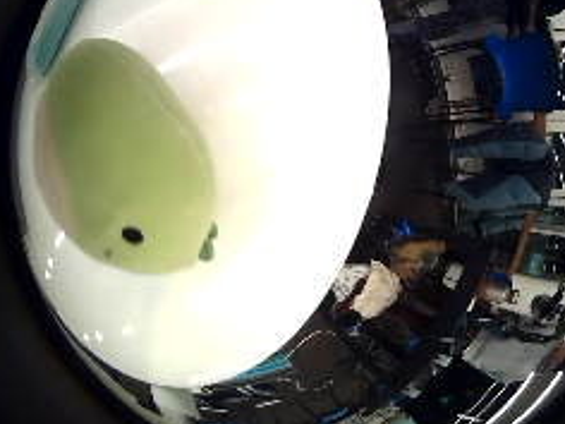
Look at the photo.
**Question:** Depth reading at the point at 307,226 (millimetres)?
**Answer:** 195 millimeters.

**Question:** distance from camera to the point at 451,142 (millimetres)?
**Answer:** 733 millimeters.

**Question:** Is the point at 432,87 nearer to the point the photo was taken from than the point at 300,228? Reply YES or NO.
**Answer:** NO.

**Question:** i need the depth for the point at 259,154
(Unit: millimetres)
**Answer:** 158 millimeters.

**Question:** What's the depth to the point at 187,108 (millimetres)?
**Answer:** 132 millimeters.

